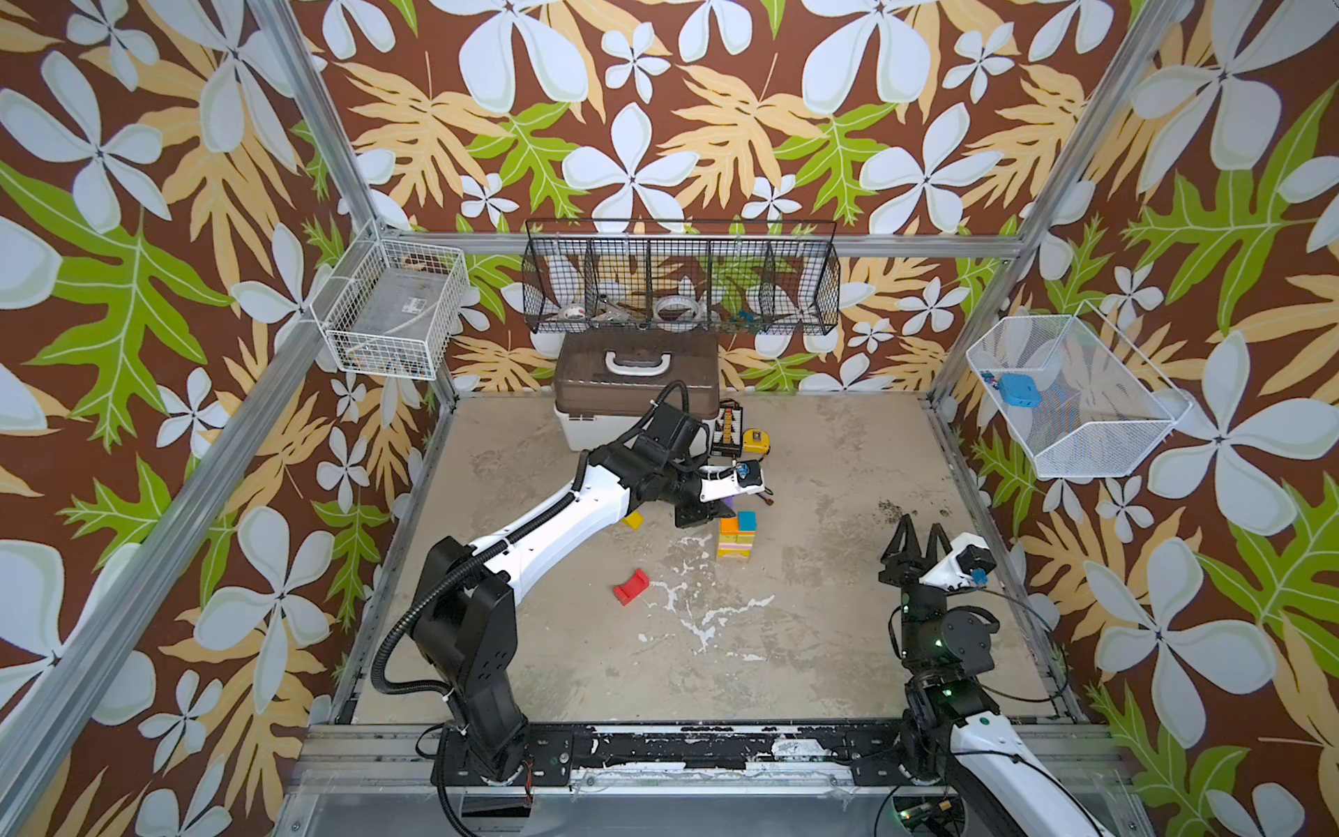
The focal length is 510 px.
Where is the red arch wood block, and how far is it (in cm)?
(626, 593), 89.8 cm
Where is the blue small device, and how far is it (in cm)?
(1017, 390), 87.4 cm
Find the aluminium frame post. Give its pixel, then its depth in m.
(950, 370), 1.194 m
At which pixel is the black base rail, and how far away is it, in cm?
(579, 752), 76.7 cm
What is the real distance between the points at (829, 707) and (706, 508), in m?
0.390
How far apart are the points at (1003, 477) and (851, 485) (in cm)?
29.6
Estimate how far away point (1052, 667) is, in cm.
88.0
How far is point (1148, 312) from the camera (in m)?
0.712
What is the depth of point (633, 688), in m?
0.825
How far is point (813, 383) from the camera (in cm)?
124.4
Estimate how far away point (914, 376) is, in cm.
124.1
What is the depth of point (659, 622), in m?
0.888
